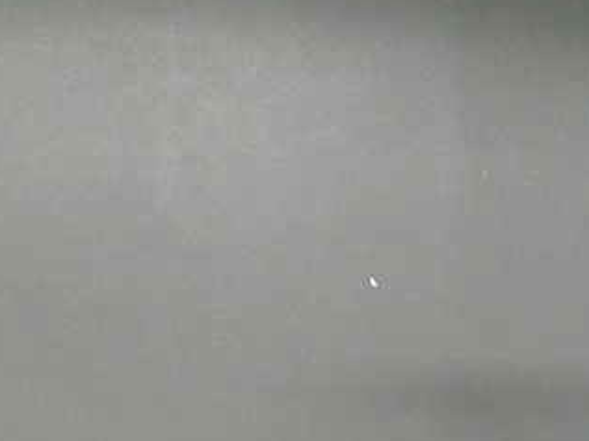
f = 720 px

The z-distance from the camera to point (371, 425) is 54 centimetres.
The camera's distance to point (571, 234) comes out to 52 centimetres.
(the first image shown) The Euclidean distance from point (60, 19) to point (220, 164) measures 15 centimetres.
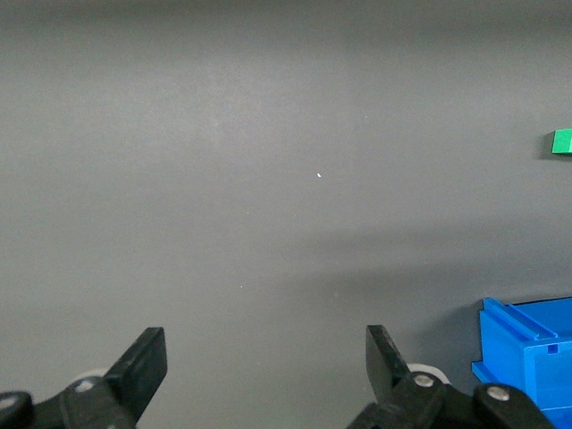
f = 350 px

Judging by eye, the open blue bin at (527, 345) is 44 centimetres from the camera.
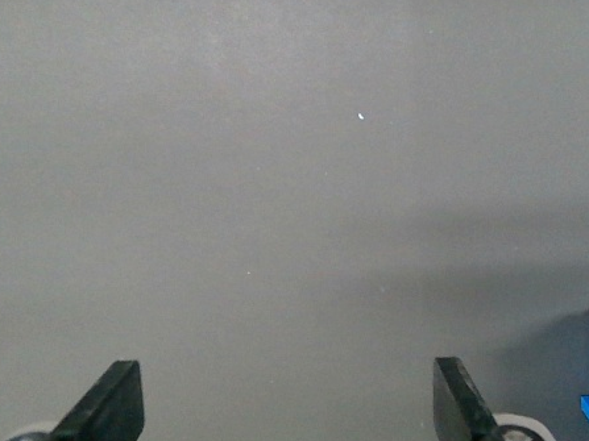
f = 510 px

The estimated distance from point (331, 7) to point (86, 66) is 28 centimetres.
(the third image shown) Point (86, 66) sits 58 centimetres from the camera.
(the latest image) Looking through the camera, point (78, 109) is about 59 centimetres away.
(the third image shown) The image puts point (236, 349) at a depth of 64 centimetres.
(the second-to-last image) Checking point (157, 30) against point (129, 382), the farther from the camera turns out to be point (157, 30).
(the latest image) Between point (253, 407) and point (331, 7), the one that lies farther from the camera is point (253, 407).
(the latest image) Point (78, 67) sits 58 centimetres from the camera.
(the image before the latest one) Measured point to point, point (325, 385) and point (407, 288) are 23 centimetres apart.
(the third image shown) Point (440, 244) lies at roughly 58 centimetres from the camera.
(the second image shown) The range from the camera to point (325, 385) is 61 centimetres.
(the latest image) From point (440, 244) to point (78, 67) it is 46 centimetres.
